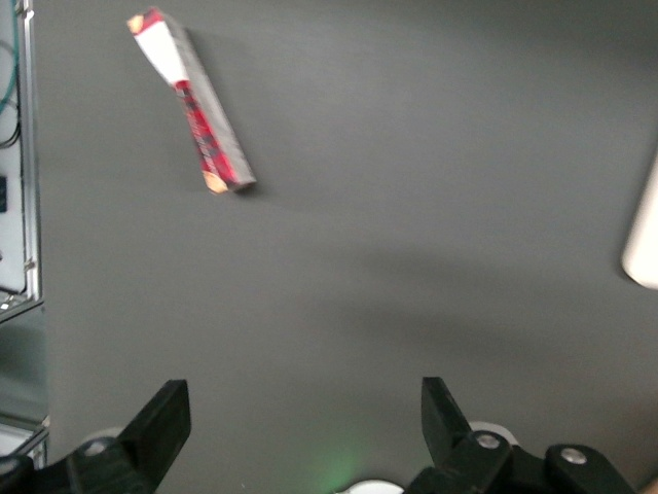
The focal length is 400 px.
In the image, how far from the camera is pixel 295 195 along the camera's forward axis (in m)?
0.604

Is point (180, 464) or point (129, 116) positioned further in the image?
point (180, 464)

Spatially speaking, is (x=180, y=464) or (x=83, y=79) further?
(x=180, y=464)

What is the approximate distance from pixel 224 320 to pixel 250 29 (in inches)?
17.65

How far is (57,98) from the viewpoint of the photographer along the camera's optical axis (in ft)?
2.007

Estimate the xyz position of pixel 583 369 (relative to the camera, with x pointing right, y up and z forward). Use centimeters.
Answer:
(39.2, -18.3, 61.8)

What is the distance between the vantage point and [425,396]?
0.140m

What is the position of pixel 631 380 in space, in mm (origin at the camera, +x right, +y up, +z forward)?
(463, -197, 612)

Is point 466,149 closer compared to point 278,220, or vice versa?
point 466,149

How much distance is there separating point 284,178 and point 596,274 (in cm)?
48.0

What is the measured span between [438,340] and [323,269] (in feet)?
0.707

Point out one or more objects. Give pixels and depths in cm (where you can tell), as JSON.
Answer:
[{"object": "tray", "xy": [643, 247]}, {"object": "box", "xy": [196, 108], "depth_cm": 51.6}]

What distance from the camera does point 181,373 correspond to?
0.713 m

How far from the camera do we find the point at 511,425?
658mm

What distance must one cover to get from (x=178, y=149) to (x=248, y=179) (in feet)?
0.419

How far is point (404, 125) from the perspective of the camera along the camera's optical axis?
0.559 metres

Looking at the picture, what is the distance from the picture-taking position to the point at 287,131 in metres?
0.581

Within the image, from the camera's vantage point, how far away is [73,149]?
63.0 cm
